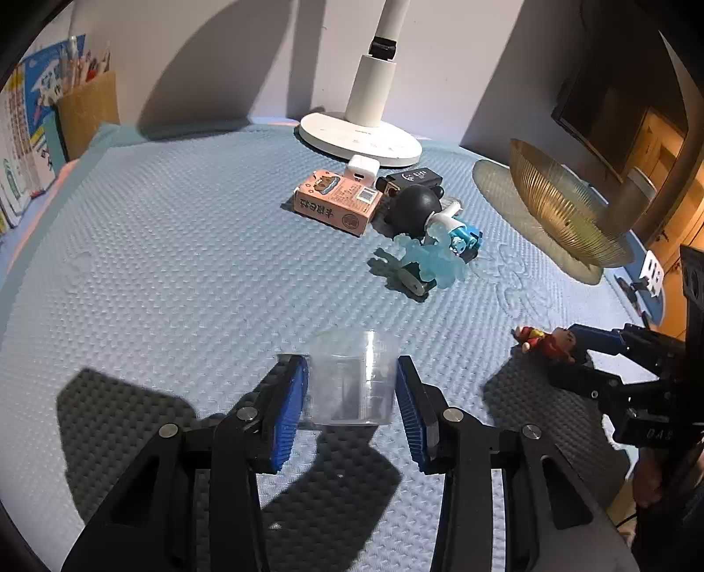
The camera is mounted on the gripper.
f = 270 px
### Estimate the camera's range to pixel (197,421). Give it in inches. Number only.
3.9

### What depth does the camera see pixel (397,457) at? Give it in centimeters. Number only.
10.8

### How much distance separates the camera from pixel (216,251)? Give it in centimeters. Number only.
15.5

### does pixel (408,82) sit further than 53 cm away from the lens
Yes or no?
no

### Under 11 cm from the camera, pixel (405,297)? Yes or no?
no

